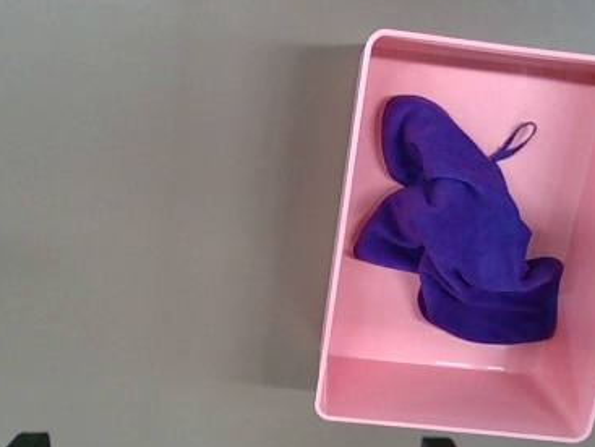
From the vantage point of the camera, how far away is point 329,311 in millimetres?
507

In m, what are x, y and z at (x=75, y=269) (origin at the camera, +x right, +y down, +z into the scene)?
(-0.213, 0.044, 0.597)

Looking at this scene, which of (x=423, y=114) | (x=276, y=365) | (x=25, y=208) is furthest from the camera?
(x=276, y=365)

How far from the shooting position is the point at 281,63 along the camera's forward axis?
1.804 feet

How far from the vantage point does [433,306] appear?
59.5 centimetres

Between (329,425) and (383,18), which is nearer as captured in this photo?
(383,18)

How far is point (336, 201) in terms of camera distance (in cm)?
58.6

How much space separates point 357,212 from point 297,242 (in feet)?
0.206

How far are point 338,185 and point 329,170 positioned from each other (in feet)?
0.052

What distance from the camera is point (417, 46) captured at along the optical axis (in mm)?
498

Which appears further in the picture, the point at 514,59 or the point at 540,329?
the point at 540,329

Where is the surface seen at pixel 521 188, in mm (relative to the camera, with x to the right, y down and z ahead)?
(208, -32, 586)

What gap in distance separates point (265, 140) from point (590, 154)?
0.299m

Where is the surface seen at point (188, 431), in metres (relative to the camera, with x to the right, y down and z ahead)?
(-0.113, 0.217, 0.650)

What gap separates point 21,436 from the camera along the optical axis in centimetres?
14.4

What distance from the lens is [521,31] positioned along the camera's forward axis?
546mm

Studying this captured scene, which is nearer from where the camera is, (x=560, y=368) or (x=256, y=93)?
(x=256, y=93)

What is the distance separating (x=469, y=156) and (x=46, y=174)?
378 mm

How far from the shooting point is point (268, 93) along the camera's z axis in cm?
55.7

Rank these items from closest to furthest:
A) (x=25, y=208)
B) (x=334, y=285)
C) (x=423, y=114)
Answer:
(x=334, y=285), (x=423, y=114), (x=25, y=208)

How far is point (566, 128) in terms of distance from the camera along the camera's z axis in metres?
0.571

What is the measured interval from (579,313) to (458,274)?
0.400 feet

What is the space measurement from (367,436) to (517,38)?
417 millimetres
